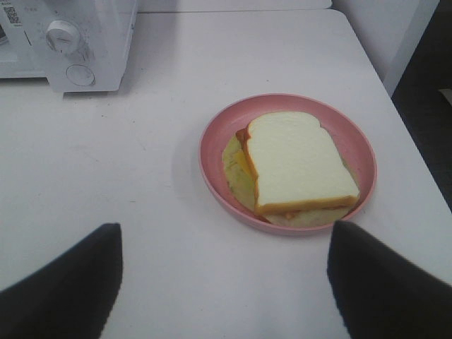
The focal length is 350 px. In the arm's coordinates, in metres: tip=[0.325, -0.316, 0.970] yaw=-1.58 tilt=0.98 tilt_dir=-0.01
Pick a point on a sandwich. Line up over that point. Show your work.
Sandwich: pixel (301, 162)
Where the gripper would land: below the picture
Gap right in the picture ≈ 0.090 m
Gap up in the picture ≈ 0.171 m
Picture right, in the arm's axes = (cos(yaw), sin(yaw)) = (cos(-1.58), sin(-1.58)) = (-0.009, -1.000)
Picture up, in the arm's axes = (-sin(yaw), cos(yaw)) = (1.000, -0.009)
Move = gap right × picture right + gap up × picture up = 0.090 × (-0.009, -1.000) + 0.171 × (1.000, -0.009) = (0.170, -0.092) m
Target = tip + move = (0.325, -0.316) + (0.170, -0.092) = (0.495, -0.408) m
Distance to move = √(0.170² + (-0.092)²) = 0.193 m
Lined up before the move (within 0.02 m)? 0.193 ≥ 0.02, so no
